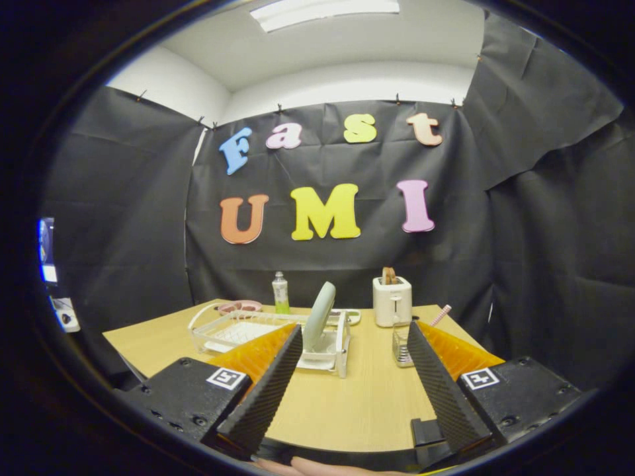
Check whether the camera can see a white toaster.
yes

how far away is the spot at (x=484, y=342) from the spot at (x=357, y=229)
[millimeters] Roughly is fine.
Best guess: 1086 millimetres.

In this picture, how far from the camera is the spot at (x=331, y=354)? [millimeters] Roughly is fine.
367 millimetres from the camera.

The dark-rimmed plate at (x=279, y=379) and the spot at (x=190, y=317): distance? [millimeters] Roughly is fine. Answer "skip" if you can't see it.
skip

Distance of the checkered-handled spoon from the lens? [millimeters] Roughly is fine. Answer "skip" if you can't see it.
skip

